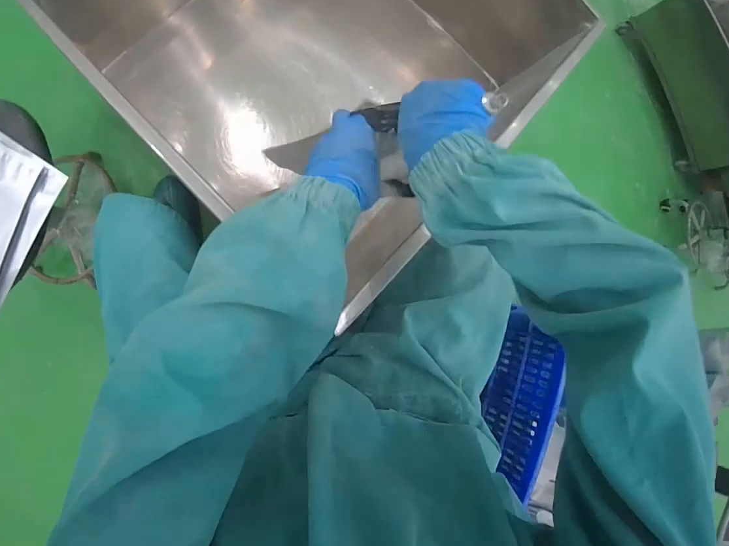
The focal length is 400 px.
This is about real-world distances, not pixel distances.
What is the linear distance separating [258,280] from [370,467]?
198 millimetres

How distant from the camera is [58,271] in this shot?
0.74 meters

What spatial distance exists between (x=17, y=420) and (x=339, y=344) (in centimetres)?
80.5

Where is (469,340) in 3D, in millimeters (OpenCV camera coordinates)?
(133, 84, 492)

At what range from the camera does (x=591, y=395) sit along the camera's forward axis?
0.21 metres

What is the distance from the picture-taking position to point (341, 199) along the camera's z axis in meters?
0.32

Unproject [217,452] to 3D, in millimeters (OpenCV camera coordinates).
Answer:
(-106, 134, 261)

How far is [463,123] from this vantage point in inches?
11.25

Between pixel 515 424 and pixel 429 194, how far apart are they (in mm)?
505

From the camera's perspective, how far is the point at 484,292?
50.5cm

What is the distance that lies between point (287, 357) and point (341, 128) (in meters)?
0.23

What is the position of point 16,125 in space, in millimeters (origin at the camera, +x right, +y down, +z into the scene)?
(-471, -207, 368)

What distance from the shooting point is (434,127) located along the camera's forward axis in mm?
293

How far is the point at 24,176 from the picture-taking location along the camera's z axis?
365 mm

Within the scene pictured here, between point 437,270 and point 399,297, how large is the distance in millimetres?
64

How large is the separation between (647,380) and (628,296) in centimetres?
6.7

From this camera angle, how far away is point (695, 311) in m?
1.17

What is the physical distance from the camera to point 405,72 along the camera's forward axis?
100.0 cm
